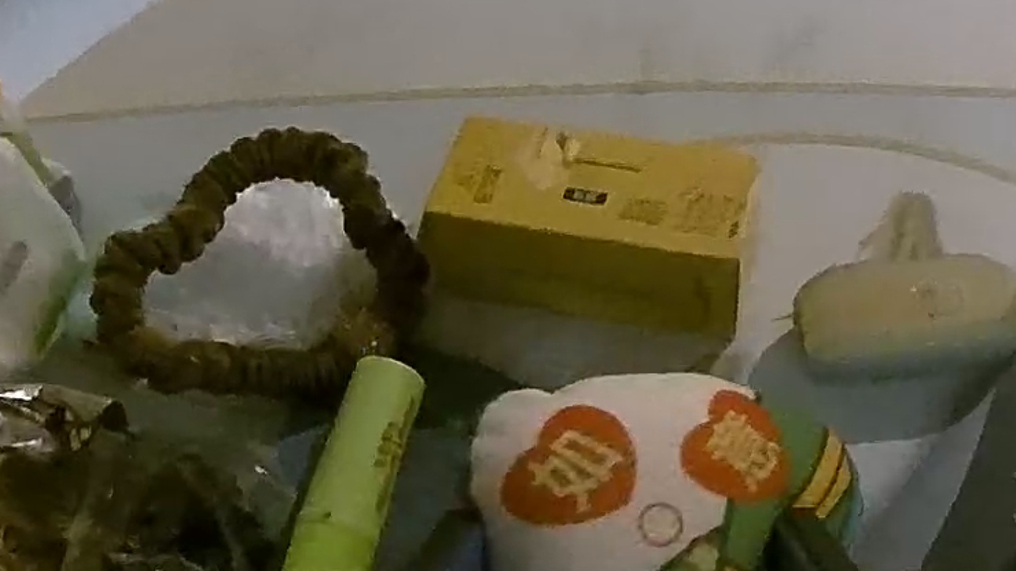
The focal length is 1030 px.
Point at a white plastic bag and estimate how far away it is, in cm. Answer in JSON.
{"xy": [2, 213], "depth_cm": 19.4}
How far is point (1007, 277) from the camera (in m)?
0.217
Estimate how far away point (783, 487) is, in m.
0.133
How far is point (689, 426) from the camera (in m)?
0.133
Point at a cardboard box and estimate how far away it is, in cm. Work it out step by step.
Location: (596, 225)
Endpoints: (428, 202), (742, 244)
Size in pixels = sqrt((742 - 428)**2 + (244 - 202)**2) = 317 px
True size ~ 6.9 cm
Depth = focal length * true size / size in pixels = 1030 * 6.9 / 317 = 22.4 cm
